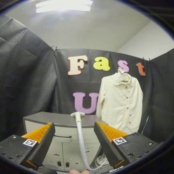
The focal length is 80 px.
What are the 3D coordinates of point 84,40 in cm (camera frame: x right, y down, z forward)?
(-1.2, -159.0, 201.2)

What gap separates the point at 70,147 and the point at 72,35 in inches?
99.38

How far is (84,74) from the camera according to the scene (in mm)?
965

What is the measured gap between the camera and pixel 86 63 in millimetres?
1008

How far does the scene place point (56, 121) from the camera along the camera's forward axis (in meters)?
0.409

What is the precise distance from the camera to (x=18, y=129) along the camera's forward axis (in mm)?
354

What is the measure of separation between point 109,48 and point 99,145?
2.928 metres

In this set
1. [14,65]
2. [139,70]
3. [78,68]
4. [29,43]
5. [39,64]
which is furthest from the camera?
[139,70]

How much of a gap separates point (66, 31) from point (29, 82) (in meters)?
1.940

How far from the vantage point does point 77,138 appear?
0.359 m

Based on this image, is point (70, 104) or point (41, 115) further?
point (70, 104)

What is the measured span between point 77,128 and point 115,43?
9.221ft

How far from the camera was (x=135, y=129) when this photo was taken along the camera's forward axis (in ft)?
1.691

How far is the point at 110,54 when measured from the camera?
110.9 cm

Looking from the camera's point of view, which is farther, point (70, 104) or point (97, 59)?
point (97, 59)

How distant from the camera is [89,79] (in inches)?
37.68

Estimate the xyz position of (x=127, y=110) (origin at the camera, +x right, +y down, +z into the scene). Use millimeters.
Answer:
(341, 218, 566)

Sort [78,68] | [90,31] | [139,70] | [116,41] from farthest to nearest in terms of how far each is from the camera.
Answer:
[116,41]
[90,31]
[139,70]
[78,68]

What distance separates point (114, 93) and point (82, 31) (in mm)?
2072

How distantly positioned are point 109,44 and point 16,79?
107.22 inches

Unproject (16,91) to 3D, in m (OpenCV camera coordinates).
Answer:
(-0.513, 0.034, 0.409)

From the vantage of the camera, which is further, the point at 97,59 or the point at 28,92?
the point at 97,59

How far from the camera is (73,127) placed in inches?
14.46
